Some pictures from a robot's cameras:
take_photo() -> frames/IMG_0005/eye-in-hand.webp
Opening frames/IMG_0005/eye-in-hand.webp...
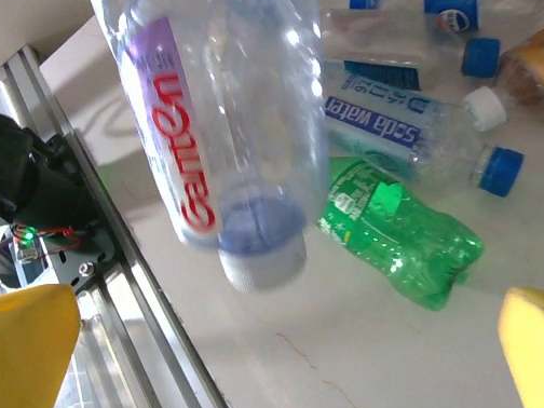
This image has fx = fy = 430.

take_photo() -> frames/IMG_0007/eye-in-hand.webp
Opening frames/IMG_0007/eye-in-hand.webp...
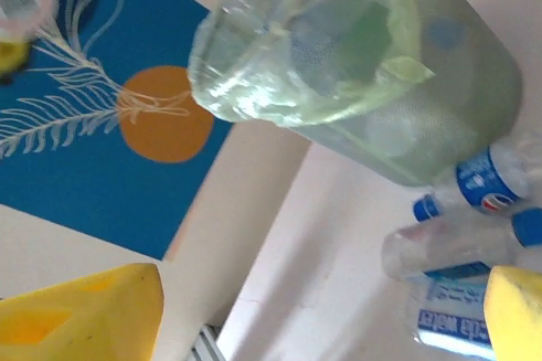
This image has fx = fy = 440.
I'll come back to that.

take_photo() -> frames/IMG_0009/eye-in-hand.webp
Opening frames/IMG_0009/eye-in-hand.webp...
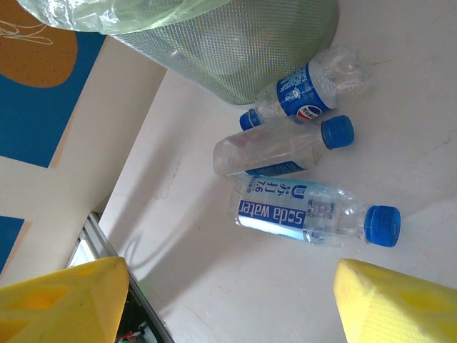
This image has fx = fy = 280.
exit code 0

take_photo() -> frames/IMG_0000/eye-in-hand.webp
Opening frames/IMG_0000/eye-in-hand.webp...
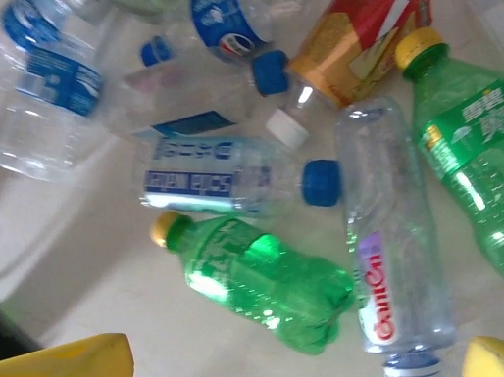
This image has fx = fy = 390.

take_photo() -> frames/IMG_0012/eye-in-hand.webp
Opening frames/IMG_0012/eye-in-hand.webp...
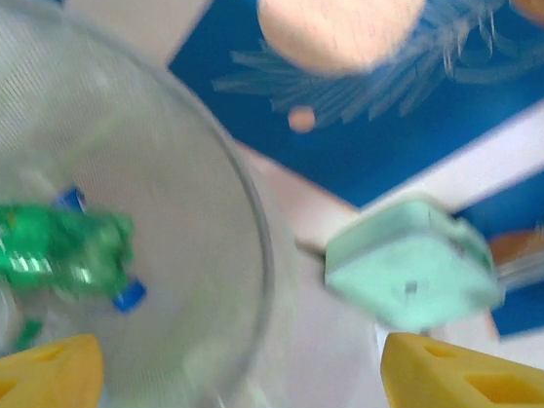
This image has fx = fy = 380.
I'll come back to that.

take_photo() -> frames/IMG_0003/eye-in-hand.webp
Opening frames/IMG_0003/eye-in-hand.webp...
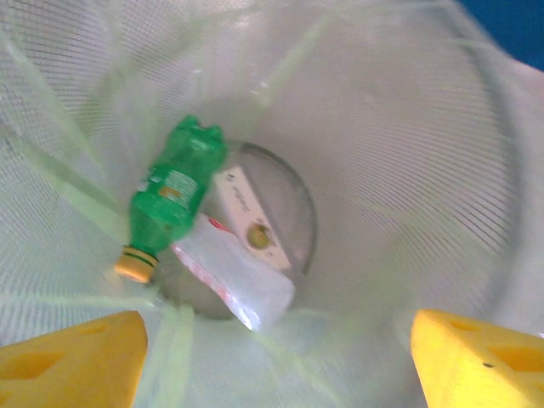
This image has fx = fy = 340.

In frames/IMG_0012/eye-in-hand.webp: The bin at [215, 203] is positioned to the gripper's left.
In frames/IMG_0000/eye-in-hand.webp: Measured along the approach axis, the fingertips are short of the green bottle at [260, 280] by 0.13 m.
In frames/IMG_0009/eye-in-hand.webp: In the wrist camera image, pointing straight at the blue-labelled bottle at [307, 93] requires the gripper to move up.
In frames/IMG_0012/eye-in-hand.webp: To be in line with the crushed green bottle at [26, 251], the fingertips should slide 0.14 m to the left.
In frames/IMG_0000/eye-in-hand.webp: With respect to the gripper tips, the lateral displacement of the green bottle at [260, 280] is 0.02 m to the left.
